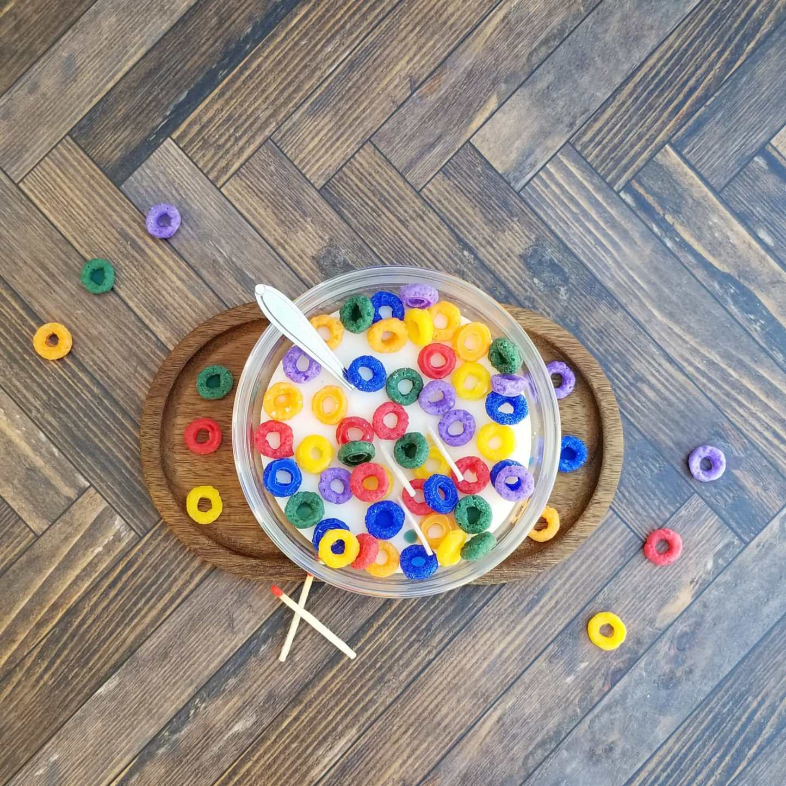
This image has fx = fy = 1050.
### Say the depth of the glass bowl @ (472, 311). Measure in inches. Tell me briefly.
Depth: 18.7 inches.

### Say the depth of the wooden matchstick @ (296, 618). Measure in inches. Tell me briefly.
Depth: 19.4 inches.

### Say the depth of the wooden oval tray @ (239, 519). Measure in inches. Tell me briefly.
Depth: 18.9 inches.

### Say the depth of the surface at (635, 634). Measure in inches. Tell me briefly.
Depth: 19.9 inches.

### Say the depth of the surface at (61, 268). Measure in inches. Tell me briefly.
Depth: 20.0 inches.

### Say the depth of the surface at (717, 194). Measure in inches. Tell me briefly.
Depth: 20.4 inches.

